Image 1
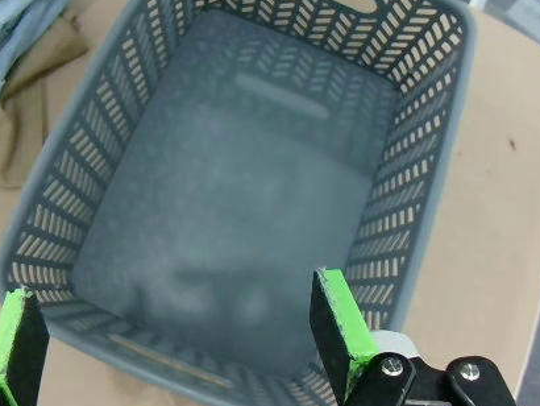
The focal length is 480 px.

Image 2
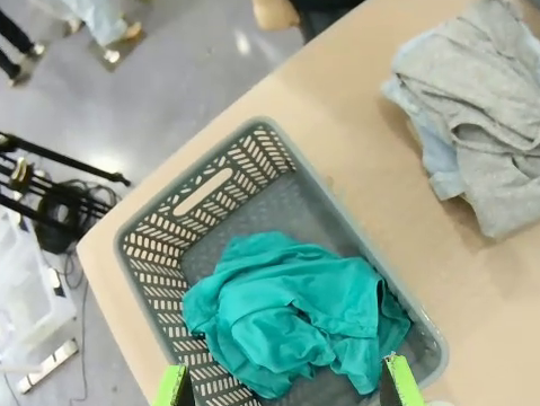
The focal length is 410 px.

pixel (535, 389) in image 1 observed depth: 51.4 in.
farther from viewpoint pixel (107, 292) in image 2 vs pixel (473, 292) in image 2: Pixel (107, 292) in image 2.
